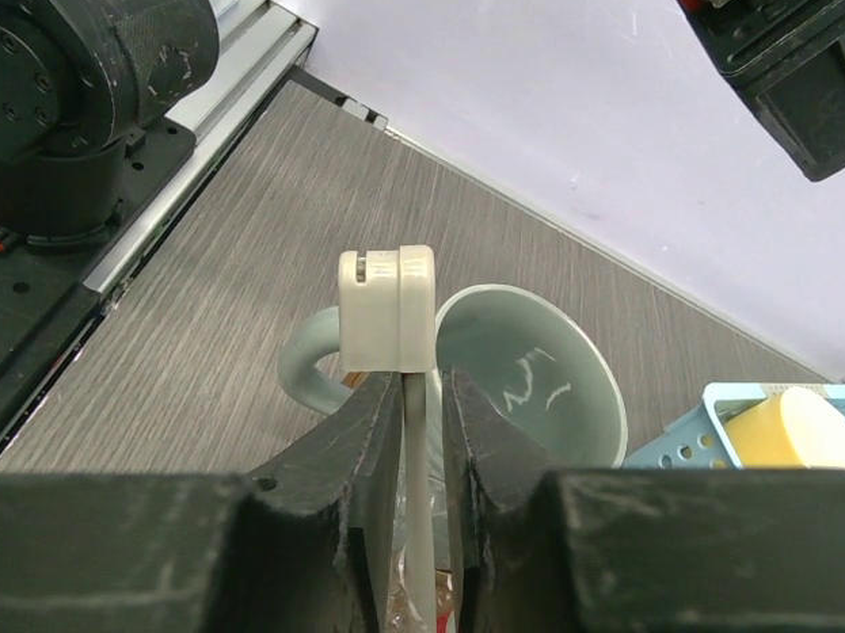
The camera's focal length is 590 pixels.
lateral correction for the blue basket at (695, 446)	right
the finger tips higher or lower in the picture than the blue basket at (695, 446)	higher
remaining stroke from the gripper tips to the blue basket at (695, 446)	6.7 centimeters
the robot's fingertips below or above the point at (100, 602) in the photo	above
